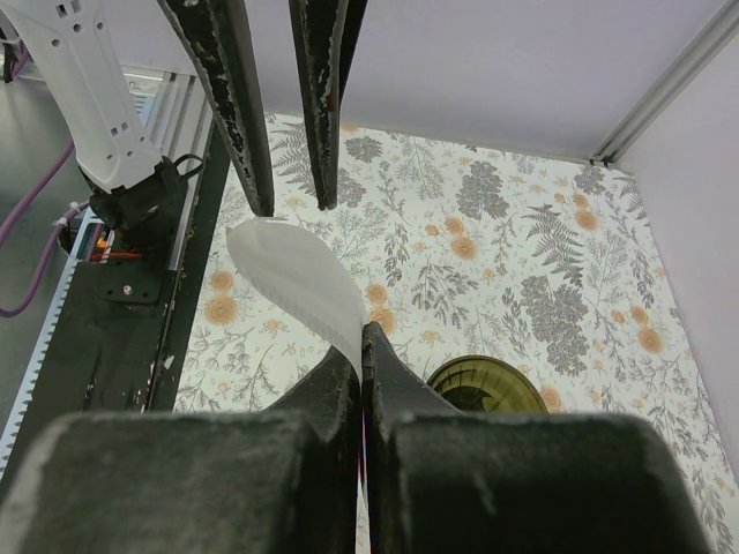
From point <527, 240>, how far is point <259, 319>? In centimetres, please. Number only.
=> 42.4
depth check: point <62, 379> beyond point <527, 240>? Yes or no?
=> No.
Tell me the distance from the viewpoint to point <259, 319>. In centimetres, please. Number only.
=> 56.4
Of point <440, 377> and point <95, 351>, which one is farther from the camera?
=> point <95, 351>
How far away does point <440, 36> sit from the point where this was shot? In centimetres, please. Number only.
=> 67.3
